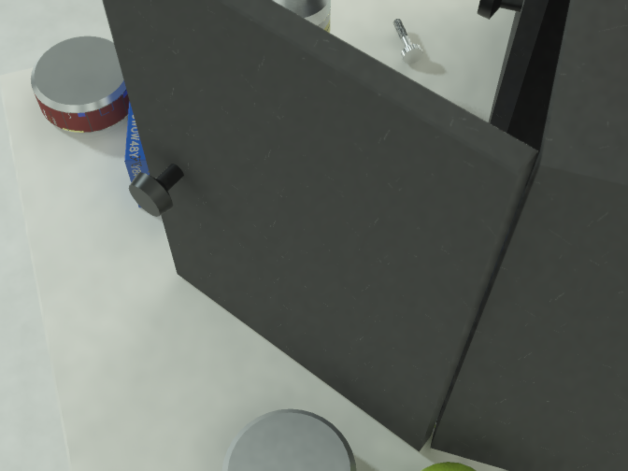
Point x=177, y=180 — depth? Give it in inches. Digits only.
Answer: 19.3
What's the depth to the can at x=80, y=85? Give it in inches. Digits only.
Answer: 27.3
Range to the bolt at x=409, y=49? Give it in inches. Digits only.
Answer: 29.1
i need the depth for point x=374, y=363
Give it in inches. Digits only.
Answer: 20.0
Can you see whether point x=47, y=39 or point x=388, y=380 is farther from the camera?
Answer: point x=47, y=39
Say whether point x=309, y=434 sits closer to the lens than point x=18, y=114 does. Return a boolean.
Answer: True
